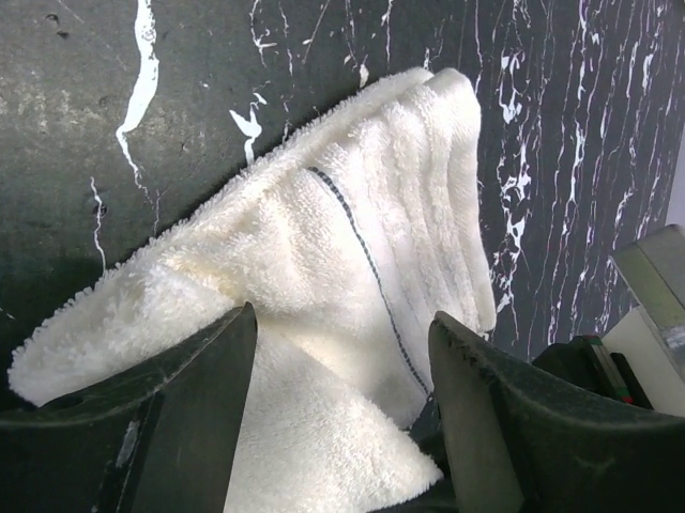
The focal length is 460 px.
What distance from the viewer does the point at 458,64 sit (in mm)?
242

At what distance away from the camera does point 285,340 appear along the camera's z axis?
161 mm

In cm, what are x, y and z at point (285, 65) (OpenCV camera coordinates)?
(-2.1, -6.9, 16.6)

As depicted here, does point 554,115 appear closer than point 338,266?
No

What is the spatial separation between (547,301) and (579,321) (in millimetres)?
101

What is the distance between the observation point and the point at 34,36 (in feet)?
0.373

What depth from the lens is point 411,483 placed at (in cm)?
17.9

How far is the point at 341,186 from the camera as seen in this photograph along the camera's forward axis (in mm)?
168

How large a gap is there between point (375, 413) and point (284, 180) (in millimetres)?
92

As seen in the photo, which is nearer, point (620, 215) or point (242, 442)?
point (242, 442)

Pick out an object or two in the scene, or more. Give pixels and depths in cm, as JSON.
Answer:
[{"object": "towel", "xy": [370, 246], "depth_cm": 18.6}]

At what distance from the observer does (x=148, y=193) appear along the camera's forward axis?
14.0 centimetres

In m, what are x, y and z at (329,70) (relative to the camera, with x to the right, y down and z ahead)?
(-0.005, -0.073, 0.181)

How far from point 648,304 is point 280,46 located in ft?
0.486

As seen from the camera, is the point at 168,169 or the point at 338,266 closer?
the point at 168,169

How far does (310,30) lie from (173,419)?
14.5 centimetres

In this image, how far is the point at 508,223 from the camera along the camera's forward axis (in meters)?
0.312

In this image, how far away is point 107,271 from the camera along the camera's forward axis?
0.441ft
